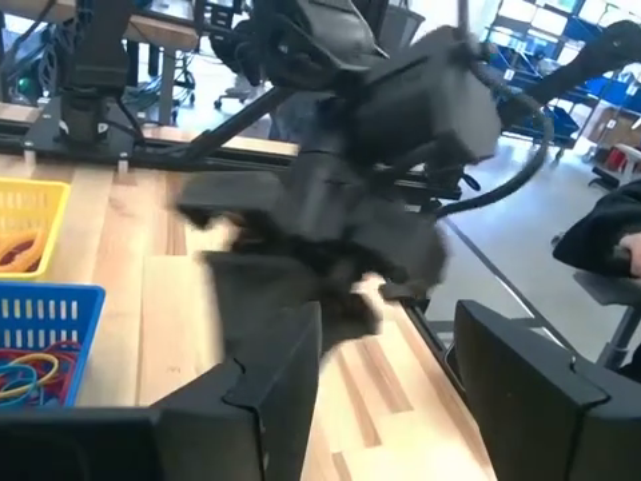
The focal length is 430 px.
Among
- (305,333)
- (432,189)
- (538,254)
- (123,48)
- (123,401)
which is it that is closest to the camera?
(305,333)

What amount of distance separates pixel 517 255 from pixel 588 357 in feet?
2.91

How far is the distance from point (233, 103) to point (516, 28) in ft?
9.58

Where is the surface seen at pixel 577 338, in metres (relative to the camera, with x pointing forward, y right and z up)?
(2.041, 1.280, -0.489)

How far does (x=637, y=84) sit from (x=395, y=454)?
203.17 inches

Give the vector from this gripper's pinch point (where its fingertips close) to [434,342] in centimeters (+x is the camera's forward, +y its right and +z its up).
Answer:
(34.5, 10.4, -8.9)

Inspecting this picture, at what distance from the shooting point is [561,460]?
60 mm

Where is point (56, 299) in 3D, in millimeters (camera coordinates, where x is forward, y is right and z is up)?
(328, -191, -43)

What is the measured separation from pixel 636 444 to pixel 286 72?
27.3 centimetres

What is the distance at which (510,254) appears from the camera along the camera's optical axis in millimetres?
2686

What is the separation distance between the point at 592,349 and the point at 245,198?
2.32 metres

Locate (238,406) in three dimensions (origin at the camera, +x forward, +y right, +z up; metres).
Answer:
(0.058, -0.011, -0.022)

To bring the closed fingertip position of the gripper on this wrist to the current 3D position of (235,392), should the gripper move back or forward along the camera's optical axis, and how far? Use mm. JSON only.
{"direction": "back", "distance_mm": 46}

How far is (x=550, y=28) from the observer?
4124 millimetres

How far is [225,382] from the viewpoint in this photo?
0.07 metres

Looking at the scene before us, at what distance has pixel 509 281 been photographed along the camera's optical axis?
93.95 inches

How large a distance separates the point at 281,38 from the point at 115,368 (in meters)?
0.27

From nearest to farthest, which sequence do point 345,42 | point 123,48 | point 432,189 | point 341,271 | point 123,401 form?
1. point 341,271
2. point 345,42
3. point 123,401
4. point 123,48
5. point 432,189

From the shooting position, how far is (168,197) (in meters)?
0.59

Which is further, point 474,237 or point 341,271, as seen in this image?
point 474,237

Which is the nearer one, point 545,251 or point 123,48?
point 123,48

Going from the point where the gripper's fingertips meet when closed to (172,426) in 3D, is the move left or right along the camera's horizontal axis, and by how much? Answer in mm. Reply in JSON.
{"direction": "left", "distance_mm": 31}

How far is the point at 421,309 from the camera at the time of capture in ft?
1.66

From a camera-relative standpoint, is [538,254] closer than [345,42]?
No

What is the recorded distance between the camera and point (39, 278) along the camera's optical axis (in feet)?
1.10

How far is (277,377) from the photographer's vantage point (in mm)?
66

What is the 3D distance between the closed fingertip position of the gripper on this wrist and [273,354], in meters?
0.04
